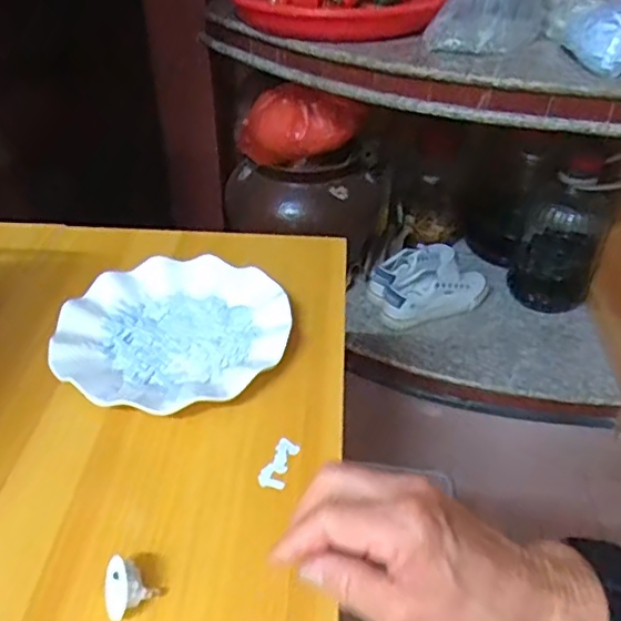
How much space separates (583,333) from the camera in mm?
1266

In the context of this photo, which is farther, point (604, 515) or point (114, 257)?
point (604, 515)

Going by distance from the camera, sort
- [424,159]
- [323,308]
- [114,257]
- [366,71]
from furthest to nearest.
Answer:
1. [424,159]
2. [366,71]
3. [114,257]
4. [323,308]

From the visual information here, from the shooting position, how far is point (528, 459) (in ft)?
3.582

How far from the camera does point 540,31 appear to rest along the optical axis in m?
0.961

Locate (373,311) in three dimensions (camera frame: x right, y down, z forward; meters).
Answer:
(0.126, 0.001, 1.282)

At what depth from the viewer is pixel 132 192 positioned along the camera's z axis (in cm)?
147.3

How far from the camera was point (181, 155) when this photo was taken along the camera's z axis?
4.581 feet

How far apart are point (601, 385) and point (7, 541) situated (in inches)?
40.69

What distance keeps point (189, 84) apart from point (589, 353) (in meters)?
0.944

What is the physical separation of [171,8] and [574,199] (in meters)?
0.823

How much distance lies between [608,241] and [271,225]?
660 millimetres

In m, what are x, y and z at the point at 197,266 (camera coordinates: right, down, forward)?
(-0.103, -0.040, 0.583)

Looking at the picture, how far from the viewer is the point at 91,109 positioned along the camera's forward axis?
1.338 meters

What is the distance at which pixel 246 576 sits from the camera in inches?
14.45

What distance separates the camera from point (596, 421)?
3.686 ft

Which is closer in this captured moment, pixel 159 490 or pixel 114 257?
pixel 159 490

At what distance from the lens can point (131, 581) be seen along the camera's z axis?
0.344m

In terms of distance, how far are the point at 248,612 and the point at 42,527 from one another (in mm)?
145

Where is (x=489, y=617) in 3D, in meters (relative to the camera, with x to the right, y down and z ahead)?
(0.079, 0.135, 0.280)

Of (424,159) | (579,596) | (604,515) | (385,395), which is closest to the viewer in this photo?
(579,596)

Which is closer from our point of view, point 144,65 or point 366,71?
point 366,71

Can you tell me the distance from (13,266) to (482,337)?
34.96 inches
